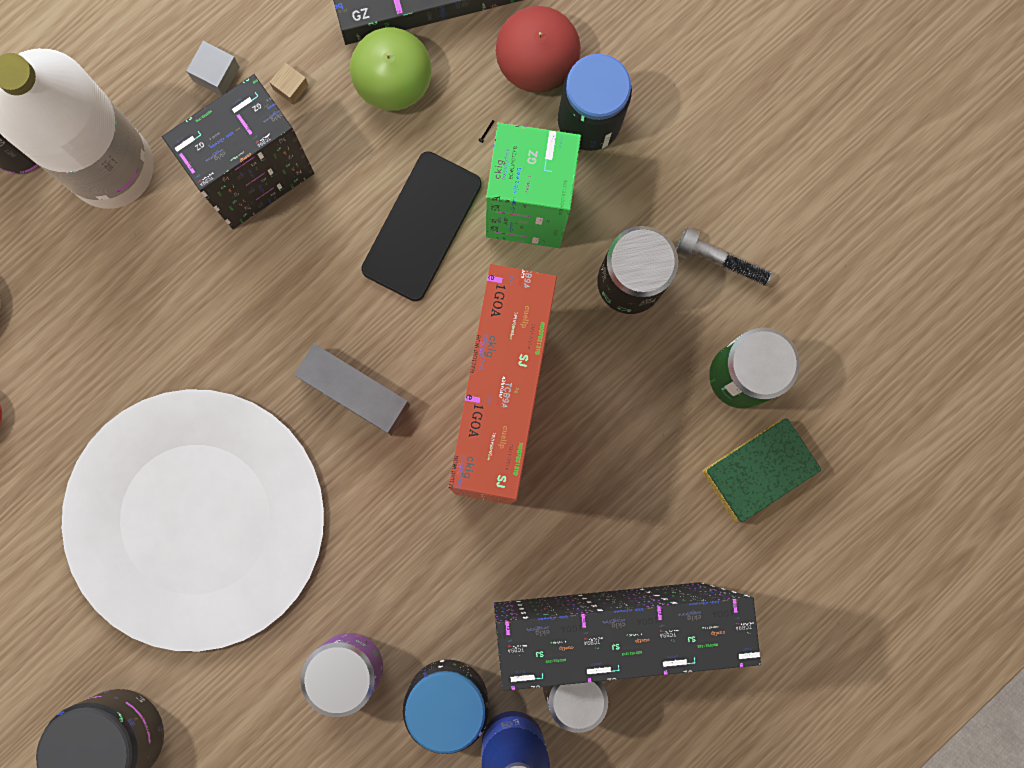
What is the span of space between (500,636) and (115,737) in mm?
383

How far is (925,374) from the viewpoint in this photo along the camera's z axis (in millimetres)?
1475

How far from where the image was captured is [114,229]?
1.473m

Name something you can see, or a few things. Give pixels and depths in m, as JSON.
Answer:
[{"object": "box", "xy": [240, 152], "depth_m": 1.306}]

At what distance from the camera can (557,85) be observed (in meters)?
1.452

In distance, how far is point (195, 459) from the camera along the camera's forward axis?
57.07 inches

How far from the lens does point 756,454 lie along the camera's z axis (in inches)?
56.20

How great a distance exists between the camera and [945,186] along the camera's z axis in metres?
1.494

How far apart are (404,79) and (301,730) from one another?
637 millimetres

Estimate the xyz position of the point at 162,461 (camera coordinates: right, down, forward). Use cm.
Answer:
(-34.2, 7.6, 144.9)

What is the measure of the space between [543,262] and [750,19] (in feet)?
1.077

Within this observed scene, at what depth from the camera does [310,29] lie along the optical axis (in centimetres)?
149.6

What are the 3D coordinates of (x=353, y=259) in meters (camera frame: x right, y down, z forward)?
(-0.158, -0.124, 1.475)

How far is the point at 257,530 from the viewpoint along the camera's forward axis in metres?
1.444

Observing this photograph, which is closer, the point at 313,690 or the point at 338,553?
the point at 313,690

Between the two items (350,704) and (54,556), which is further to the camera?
(54,556)

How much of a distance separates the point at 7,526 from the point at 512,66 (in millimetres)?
666
